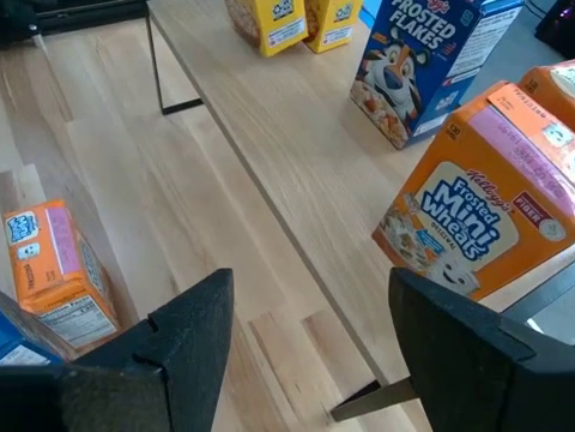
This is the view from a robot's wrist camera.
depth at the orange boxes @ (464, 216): 183 mm.
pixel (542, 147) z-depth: 154 mm.
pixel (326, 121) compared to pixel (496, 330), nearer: Pixel (496, 330).
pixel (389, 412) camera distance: 352 mm.
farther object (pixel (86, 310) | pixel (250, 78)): Pixel (250, 78).
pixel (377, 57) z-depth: 295 mm.
